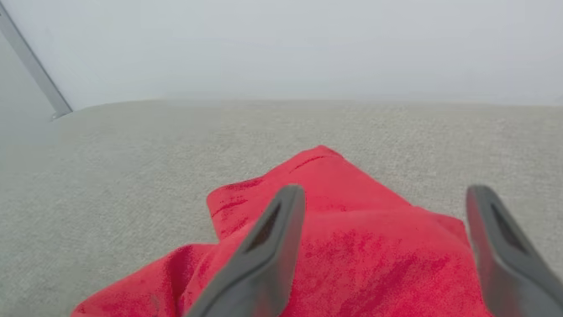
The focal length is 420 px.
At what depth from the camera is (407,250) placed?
0.185m

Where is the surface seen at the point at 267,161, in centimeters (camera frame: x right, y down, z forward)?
(-1.2, 0.2, 39.9)

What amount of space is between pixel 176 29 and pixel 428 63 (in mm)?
467

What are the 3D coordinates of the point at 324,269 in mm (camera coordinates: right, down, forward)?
(20, 52, 191)

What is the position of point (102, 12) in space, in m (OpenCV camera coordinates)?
(-0.334, -0.280, 0.884)

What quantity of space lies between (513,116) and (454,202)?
0.146m

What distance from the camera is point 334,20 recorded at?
2.069 feet

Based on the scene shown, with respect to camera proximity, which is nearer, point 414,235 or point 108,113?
point 414,235

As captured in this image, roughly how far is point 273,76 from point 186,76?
20.3 cm

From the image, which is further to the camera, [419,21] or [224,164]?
[419,21]

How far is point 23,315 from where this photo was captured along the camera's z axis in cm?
32.9

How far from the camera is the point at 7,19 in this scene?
1.050 m

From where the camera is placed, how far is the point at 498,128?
1.120 feet

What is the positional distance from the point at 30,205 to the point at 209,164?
7.31 inches

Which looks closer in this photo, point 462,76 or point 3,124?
point 462,76

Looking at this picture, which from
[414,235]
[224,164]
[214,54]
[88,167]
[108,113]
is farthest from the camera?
[214,54]

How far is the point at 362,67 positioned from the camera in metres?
0.650

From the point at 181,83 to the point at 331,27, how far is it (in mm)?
376

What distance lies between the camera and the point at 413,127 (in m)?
0.381

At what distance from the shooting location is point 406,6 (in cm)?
55.6

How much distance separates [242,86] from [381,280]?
2.171 feet

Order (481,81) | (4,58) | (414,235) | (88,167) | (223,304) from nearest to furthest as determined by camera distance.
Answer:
(223,304), (414,235), (88,167), (481,81), (4,58)

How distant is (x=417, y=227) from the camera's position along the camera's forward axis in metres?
0.195
